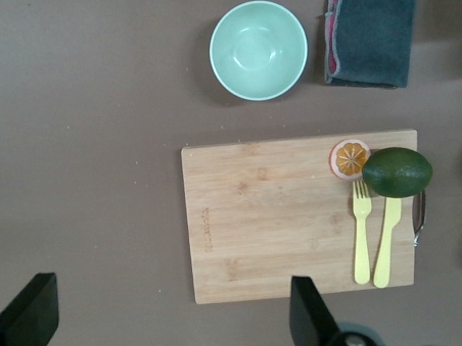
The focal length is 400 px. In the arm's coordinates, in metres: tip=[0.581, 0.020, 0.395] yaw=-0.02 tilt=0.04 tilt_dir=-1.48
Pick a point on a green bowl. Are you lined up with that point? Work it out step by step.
Green bowl: pixel (259, 50)
Going straight down, the gripper lands at: (192, 140)
Offset right in the picture ≈ 0.091 m
Offset up in the picture ≈ 0.122 m
Picture right, in the arm's axes = (cos(yaw), sin(yaw)) = (cos(-0.02), sin(-0.02)) = (1.000, -0.020)
Picture up, in the arm's axes = (-sin(yaw), cos(yaw)) = (0.020, 1.000)
Move = offset right × picture right + offset up × picture up = 0.091 × (1.000, -0.020) + 0.122 × (0.020, 1.000) = (0.093, 0.120) m
Target = tip + move = (0.581, 0.020) + (0.093, 0.120) = (0.674, 0.140) m
Distance to move = √(0.093² + 0.120²) = 0.152 m
Lined up (within 0.02 m)? 0.152 ≥ 0.02, so no
